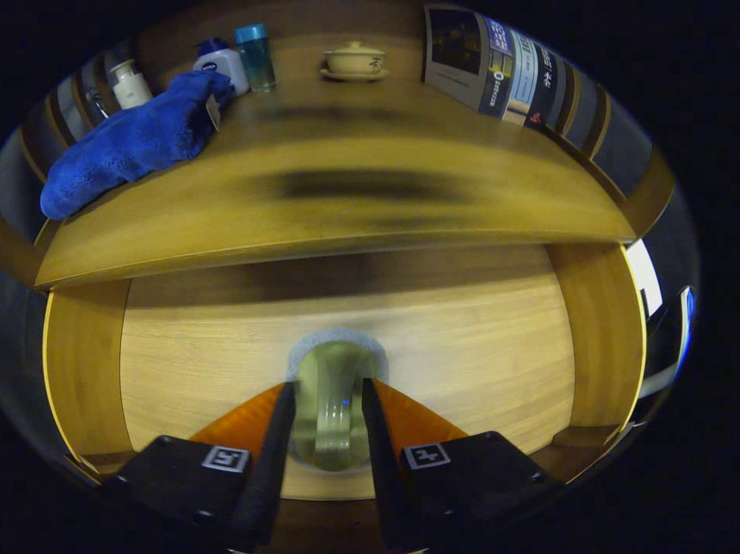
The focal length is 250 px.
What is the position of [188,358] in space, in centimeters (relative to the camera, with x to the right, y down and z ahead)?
(-16.2, 8.5, 17.4)

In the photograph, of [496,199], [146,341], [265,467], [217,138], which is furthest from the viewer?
[146,341]

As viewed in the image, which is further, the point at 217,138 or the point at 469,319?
the point at 469,319

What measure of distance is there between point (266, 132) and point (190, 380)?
0.800ft

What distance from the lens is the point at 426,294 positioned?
222 mm

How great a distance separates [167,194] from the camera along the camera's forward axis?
10.8 centimetres

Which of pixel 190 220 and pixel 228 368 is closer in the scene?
pixel 190 220

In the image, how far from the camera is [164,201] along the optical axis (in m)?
0.105

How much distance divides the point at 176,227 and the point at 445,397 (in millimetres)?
230

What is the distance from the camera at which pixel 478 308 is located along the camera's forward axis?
21.9 cm

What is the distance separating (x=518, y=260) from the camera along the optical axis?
0.248m

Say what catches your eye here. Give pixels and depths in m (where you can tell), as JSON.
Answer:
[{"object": "pale greenish cup", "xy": [332, 408]}, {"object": "drawer", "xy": [462, 340], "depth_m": 0.204}, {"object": "saucer", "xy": [355, 77]}, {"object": "white pump bottle", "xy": [130, 85]}, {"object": "teal bottle", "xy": [256, 58]}, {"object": "blue towel", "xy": [136, 142]}]

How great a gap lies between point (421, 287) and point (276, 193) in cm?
15.8

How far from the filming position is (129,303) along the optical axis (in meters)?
0.186

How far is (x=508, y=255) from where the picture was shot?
0.250 m

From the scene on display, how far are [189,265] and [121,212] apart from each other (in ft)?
0.308

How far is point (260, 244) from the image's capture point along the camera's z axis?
94mm

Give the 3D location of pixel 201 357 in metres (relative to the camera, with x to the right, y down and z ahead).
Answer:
(-0.148, 0.082, 0.177)
